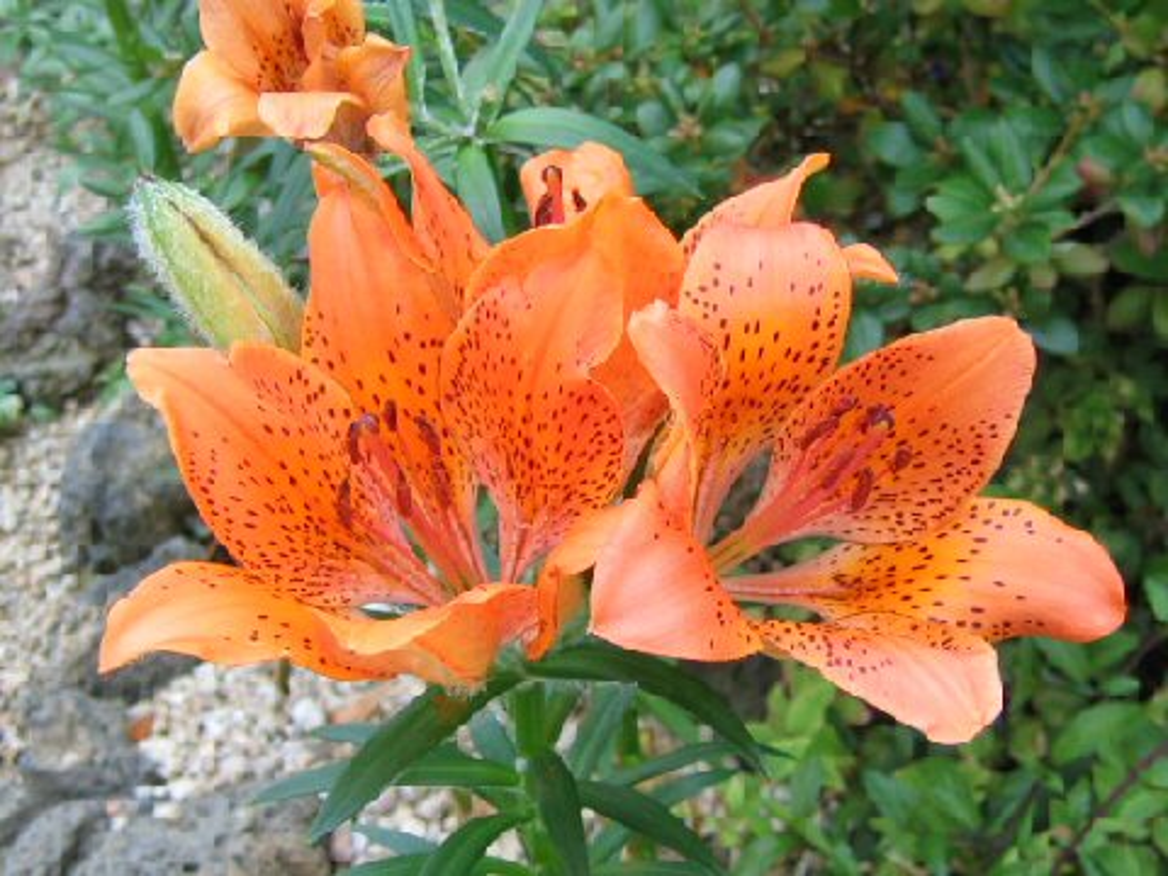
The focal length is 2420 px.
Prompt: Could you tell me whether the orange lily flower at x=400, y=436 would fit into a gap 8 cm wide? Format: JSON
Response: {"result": false}

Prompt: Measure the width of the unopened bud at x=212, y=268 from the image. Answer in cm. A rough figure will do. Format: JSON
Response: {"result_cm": 2}

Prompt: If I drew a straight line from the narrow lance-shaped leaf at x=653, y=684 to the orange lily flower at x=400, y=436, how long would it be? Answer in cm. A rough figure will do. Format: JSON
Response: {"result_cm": 8}

